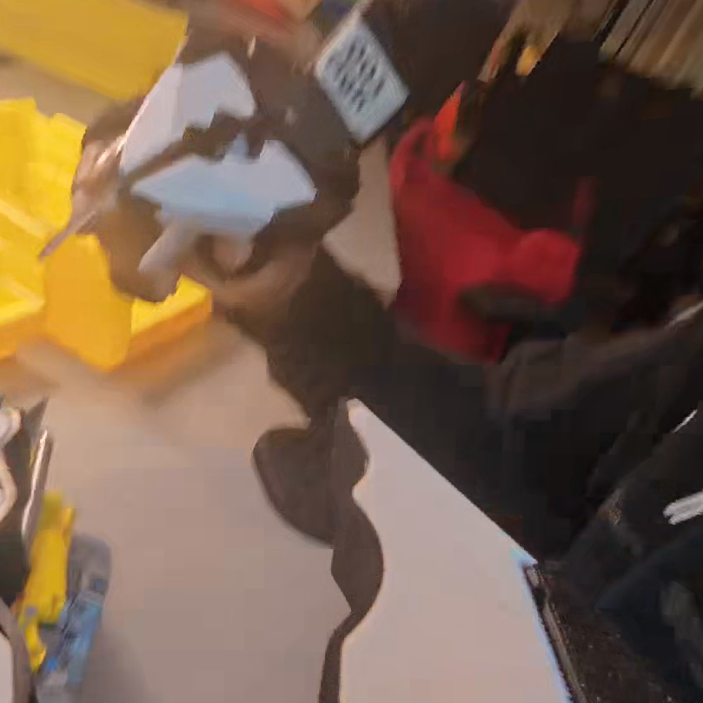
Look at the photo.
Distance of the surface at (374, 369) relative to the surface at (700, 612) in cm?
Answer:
21.2
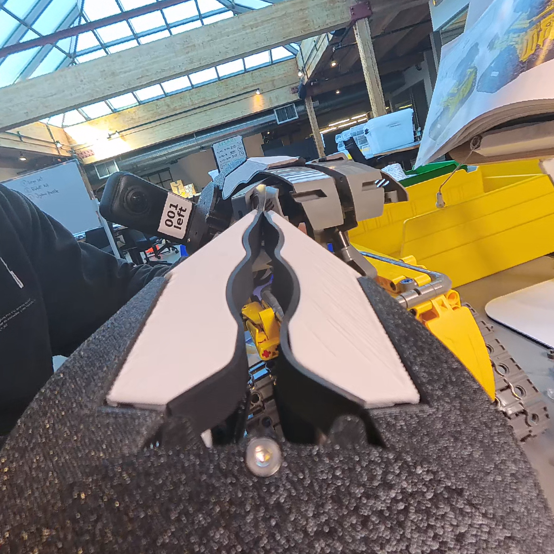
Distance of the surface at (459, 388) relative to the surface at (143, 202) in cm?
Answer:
27.9
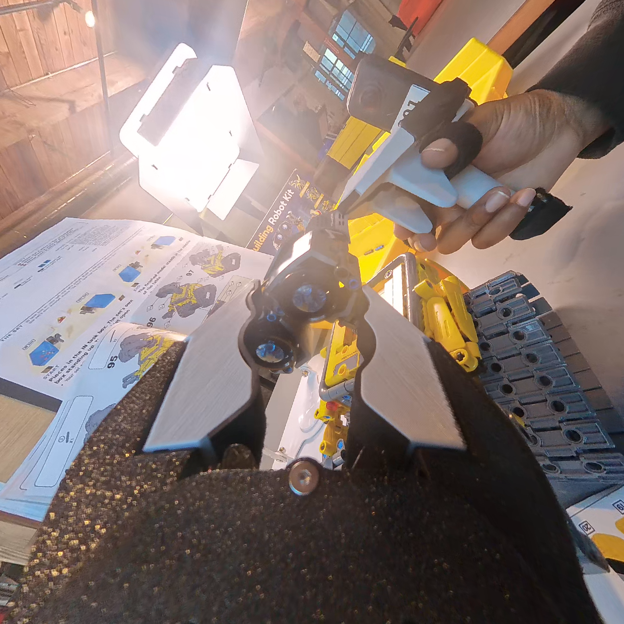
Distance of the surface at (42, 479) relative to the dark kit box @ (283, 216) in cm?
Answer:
61.1
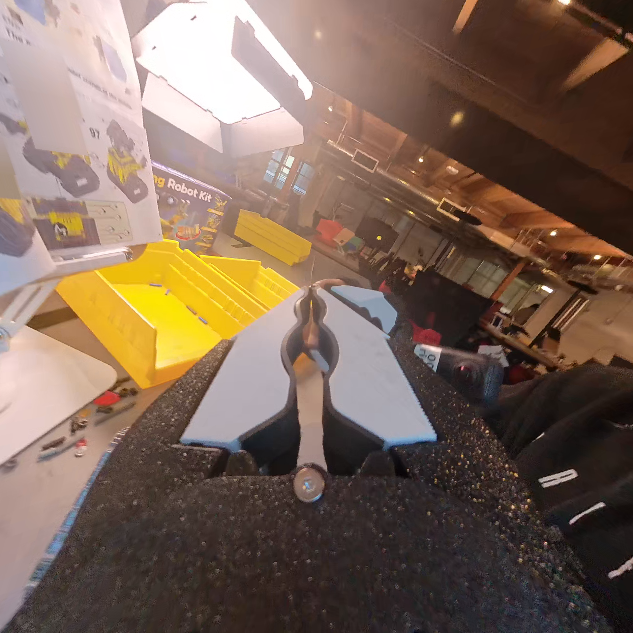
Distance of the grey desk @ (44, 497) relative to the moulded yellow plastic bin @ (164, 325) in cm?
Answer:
29.0
